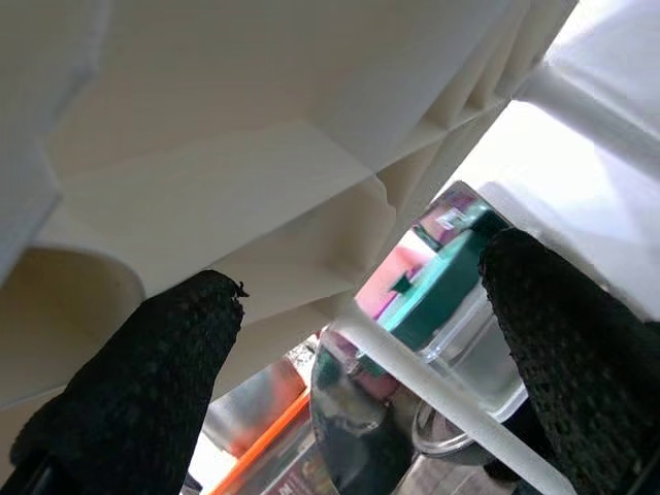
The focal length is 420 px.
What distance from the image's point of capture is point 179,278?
0.279 ft

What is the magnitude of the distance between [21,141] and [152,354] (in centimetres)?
4.7

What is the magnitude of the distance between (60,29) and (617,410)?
0.110 metres

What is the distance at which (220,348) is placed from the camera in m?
0.088

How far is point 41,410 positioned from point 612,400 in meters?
0.080

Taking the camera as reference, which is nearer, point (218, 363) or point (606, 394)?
point (606, 394)

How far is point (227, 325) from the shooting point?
9.1cm

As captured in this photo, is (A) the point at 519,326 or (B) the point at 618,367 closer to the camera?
(B) the point at 618,367

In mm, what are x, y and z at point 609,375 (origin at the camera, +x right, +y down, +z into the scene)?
(41, 19, 61)

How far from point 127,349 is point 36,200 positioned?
0.107 feet

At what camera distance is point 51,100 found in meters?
0.077

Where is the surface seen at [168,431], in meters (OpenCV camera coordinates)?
(-0.026, 0.030, 0.067)

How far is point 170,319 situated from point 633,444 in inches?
2.79

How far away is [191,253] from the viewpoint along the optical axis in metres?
0.092

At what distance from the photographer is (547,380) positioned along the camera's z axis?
0.248ft

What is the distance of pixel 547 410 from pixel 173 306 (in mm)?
70

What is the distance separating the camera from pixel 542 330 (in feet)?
0.243

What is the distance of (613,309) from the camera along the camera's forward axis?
6.4cm

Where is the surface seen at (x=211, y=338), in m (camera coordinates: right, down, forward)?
(-0.024, 0.018, 0.083)

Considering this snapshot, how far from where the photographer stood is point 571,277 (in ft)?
0.240
